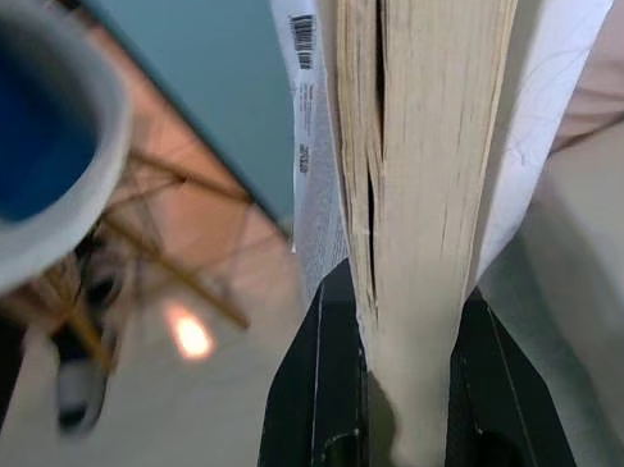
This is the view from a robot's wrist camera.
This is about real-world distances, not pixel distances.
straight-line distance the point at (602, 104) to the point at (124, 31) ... 695 mm.
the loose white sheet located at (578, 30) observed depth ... 60 mm.
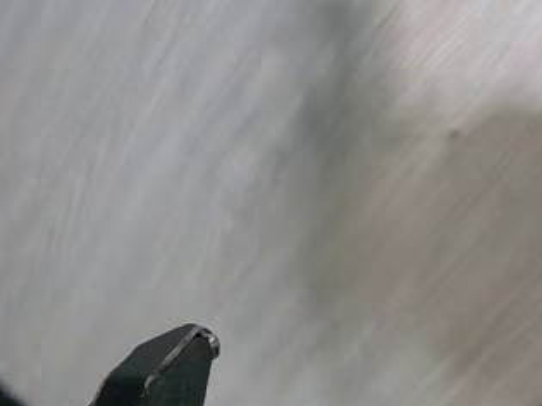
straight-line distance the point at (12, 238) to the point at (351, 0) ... 475 mm.
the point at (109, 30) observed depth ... 702 mm.
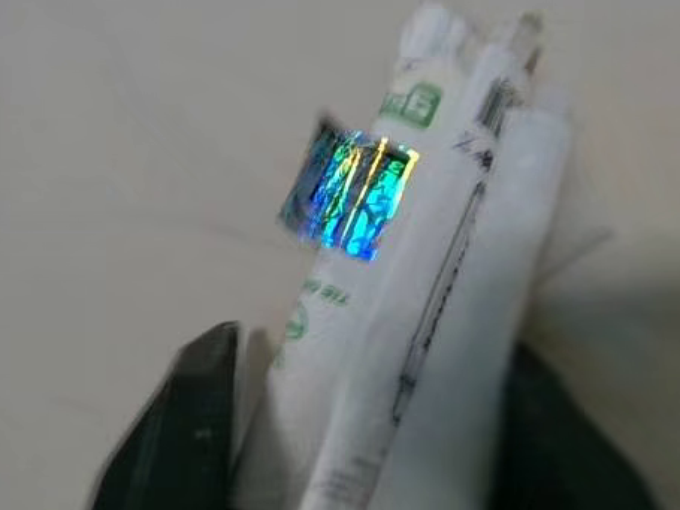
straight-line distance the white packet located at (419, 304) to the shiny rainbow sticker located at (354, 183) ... 22 mm.
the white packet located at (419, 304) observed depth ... 88 mm.
